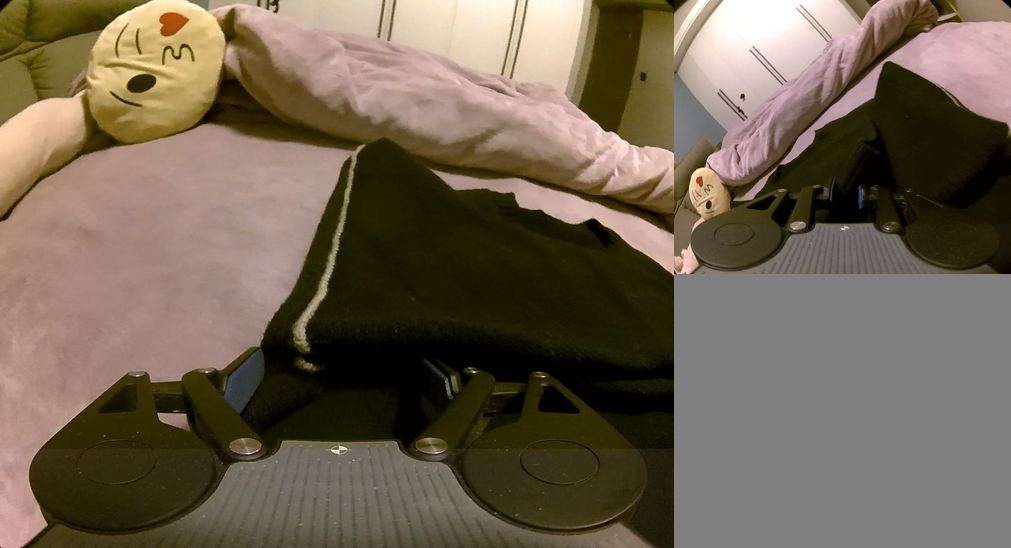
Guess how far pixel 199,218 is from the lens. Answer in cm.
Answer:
25.9
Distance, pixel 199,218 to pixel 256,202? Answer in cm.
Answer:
5.7
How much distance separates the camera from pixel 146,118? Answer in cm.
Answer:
38.9
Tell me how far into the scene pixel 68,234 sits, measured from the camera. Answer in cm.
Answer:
22.5
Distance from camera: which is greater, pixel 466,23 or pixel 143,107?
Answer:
pixel 466,23
